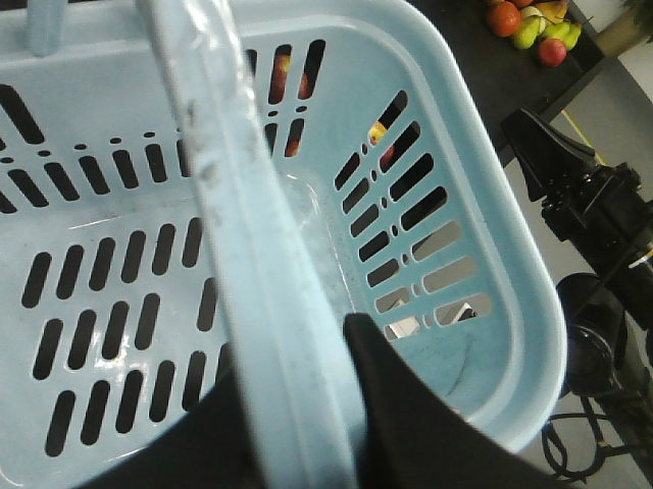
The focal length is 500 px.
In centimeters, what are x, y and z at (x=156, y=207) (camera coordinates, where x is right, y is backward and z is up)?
(-9.6, -33.2, 1.2)

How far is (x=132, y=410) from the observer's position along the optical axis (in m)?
0.29

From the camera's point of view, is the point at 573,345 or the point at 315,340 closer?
the point at 315,340

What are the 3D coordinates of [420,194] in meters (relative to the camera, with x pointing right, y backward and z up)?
(0.059, -0.252, 0.016)

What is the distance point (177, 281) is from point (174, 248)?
0.88 inches

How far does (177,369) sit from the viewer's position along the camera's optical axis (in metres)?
0.30

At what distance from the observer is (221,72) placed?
0.10 meters

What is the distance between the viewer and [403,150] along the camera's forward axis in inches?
11.17

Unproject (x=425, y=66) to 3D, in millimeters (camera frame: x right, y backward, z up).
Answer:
(56, -228, 72)

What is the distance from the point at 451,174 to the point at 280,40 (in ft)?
0.32

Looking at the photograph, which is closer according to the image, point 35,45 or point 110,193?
point 35,45

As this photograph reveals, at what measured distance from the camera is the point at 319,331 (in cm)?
7.8

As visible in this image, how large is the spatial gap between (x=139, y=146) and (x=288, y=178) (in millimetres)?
110

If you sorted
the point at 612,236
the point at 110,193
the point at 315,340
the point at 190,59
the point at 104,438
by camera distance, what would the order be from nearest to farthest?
the point at 315,340, the point at 190,59, the point at 104,438, the point at 110,193, the point at 612,236

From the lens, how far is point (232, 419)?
0.241 feet

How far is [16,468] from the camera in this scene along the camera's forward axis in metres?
0.27

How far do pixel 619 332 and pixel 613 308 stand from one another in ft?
0.07

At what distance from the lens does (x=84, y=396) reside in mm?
288

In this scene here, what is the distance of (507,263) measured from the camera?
0.677 ft

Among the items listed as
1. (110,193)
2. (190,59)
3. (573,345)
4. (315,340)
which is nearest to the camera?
(315,340)

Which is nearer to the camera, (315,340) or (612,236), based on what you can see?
(315,340)

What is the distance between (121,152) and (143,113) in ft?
0.14

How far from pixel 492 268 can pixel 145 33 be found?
0.567 feet
